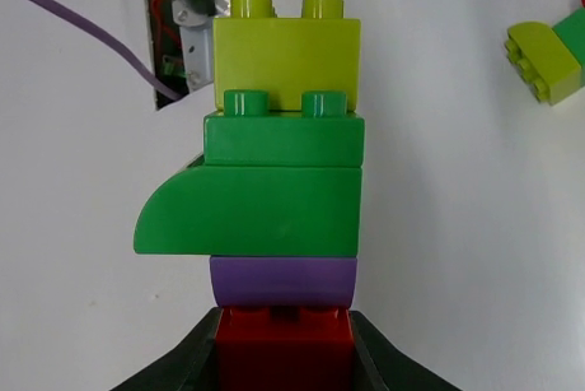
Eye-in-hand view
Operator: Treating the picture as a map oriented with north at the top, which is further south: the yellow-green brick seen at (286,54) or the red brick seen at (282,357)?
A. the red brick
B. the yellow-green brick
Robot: A.
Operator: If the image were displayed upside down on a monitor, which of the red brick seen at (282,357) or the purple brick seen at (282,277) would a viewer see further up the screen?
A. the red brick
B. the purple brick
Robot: A.
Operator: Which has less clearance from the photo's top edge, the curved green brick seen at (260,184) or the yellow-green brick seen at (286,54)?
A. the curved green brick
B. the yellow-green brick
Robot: B.
